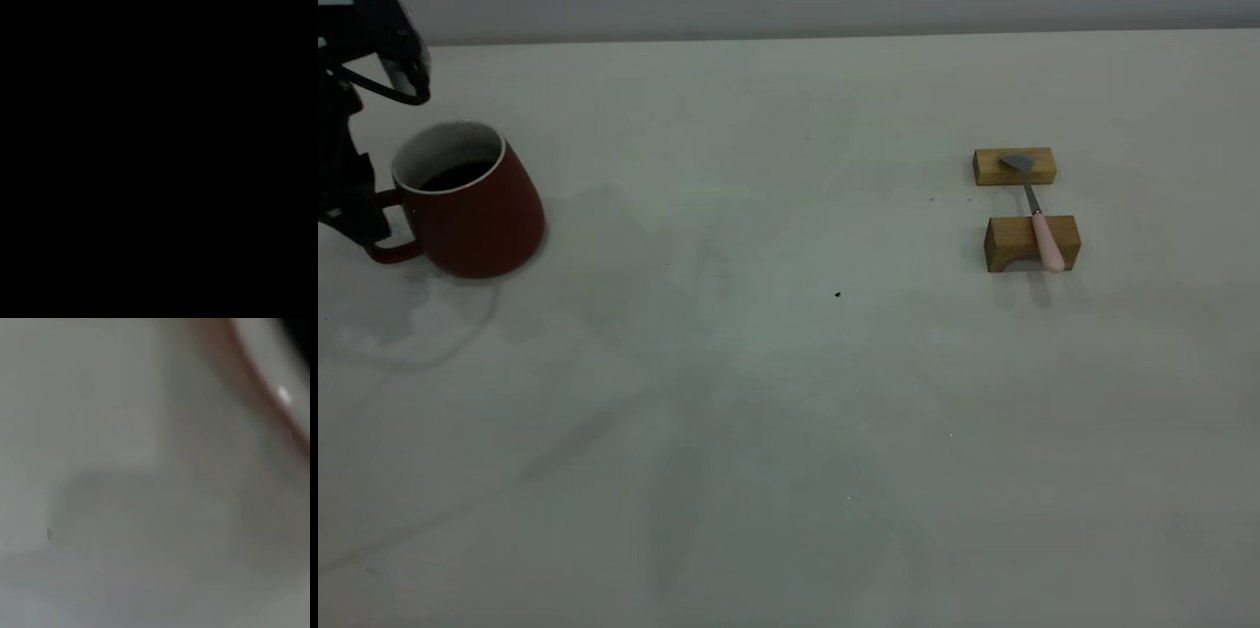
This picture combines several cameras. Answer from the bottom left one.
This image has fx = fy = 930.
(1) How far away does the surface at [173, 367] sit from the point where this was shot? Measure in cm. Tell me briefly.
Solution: Looks like 18.7 centimeters.
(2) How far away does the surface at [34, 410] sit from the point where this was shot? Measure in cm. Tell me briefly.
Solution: Looks like 19.1 centimeters.
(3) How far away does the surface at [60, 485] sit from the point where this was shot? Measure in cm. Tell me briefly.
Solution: Looks like 19.5 centimeters.
